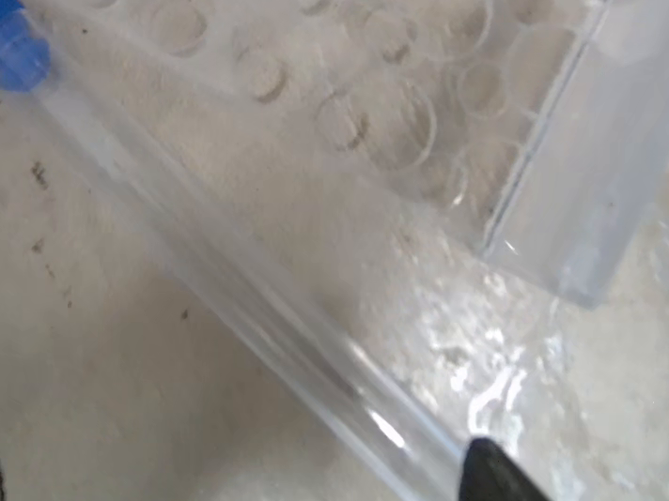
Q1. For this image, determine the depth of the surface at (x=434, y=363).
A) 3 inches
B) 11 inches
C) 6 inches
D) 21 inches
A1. C) 6 inches

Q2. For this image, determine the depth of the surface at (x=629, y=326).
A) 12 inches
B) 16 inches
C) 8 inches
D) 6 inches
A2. D) 6 inches

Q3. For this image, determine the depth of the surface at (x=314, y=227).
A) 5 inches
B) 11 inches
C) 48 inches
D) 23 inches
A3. A) 5 inches

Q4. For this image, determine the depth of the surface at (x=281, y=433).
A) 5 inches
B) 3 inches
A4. A) 5 inches

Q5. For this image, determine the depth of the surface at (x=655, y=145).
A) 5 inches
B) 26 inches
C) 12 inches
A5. A) 5 inches

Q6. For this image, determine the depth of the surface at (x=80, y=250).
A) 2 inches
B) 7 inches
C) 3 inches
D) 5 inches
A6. D) 5 inches

